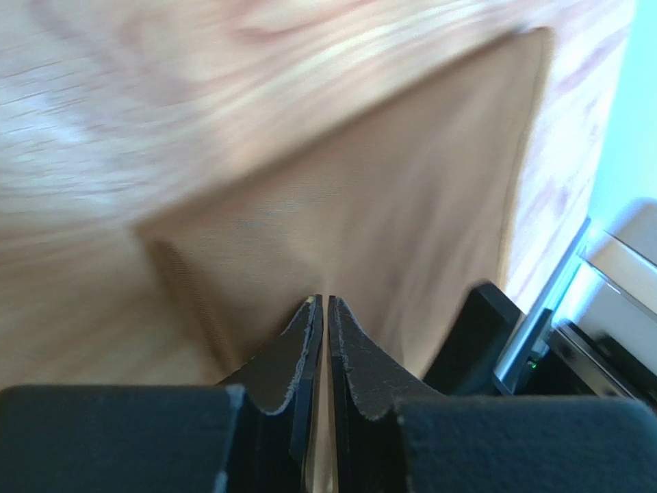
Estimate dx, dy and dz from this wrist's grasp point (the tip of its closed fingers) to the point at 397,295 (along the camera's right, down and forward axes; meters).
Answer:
(0.034, 0.003, 0.064)

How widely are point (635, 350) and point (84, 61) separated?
16.7 centimetres

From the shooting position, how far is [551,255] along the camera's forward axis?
1.670 ft

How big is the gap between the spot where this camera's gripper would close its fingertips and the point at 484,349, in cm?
6.5

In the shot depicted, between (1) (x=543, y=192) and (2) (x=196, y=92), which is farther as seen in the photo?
(1) (x=543, y=192)

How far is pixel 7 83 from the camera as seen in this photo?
2.90 inches

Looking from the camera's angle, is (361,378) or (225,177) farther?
(225,177)

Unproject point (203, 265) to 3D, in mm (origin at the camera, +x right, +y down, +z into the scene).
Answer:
(-32, 5, 115)

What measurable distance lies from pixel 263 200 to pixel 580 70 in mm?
356

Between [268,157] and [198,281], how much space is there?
39 mm

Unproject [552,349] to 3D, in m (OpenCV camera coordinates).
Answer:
(0.085, 0.039, 0.167)

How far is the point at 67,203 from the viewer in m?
0.086

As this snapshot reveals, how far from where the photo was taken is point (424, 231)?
21.6cm

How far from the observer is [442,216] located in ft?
0.746

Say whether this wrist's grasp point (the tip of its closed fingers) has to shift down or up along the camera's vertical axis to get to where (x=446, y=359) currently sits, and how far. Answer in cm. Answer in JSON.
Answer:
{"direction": "down", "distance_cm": 2.6}

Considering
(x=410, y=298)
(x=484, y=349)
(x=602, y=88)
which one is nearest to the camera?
(x=484, y=349)

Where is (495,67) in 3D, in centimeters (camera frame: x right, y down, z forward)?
(8.4, -9.0, 22.3)

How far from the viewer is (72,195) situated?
87mm

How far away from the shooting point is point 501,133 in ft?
0.847

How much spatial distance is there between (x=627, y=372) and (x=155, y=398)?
0.162 m

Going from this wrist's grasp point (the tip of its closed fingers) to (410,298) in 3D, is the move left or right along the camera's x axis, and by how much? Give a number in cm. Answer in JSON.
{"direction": "right", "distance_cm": 4.3}

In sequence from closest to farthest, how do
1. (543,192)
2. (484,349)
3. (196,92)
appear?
(196,92) → (484,349) → (543,192)

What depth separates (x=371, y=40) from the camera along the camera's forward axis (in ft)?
0.477

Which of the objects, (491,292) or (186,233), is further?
(491,292)

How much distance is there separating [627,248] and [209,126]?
11.2cm

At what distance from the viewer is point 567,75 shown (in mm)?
345

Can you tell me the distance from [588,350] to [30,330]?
0.544 ft
